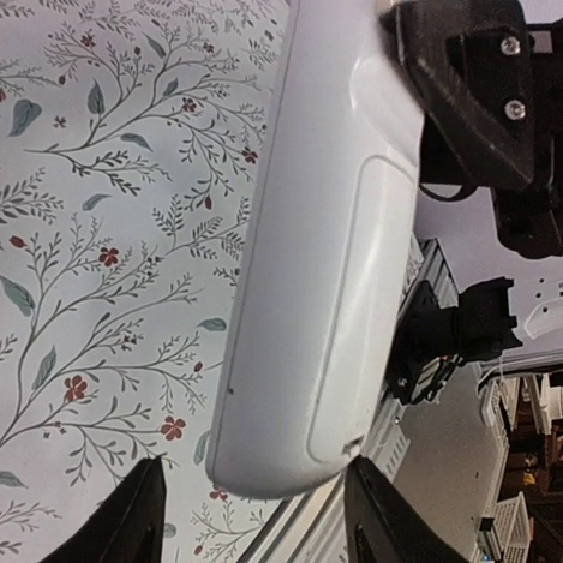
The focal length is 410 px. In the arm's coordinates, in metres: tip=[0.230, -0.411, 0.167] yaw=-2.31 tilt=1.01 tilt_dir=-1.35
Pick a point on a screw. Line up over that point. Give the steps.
Screw: at (514, 107)
Going straight down, the gripper lands at: (62, 427)
Gap right in the image ≈ 0.044 m
Gap up in the image ≈ 0.100 m
Image right, in the arm's axes = (cos(yaw), sin(yaw)) = (cos(-2.31), sin(-2.31)) = (-0.674, -0.739)
Image up, in the arm's axes = (-sin(yaw), cos(yaw)) = (0.739, -0.674)
Move = gap right · image right + gap up · image up = 0.044 · (-0.674, -0.739) + 0.100 · (0.739, -0.674) = (0.044, -0.100) m
Goal = tip + move = (0.230, -0.411) + (0.044, -0.100) = (0.274, -0.511) m
Distance to move = √(0.044² + (-0.100)²) = 0.109 m
Already lined up (within 0.02 m)? 0.109 ≥ 0.02, so no
